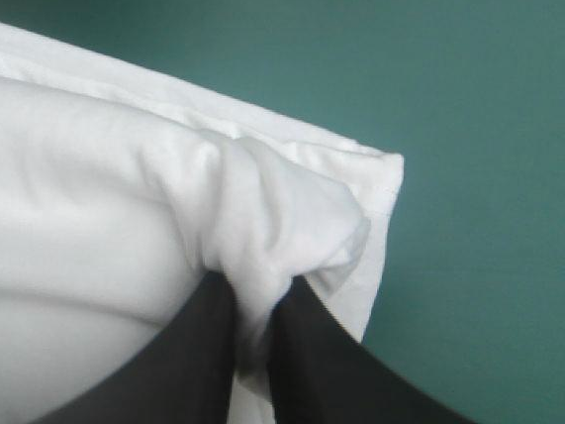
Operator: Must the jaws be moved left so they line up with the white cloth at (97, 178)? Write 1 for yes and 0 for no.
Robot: 1
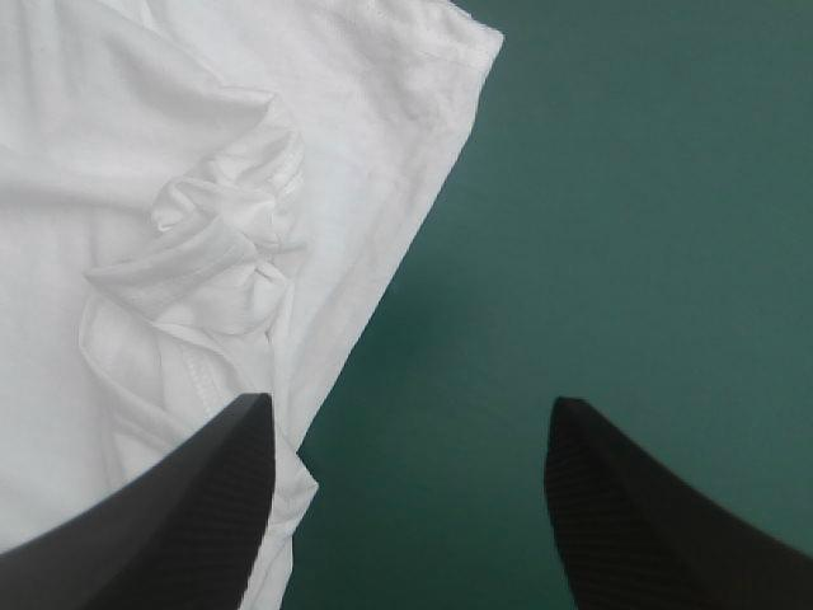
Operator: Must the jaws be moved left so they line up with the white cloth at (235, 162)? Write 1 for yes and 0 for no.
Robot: 1
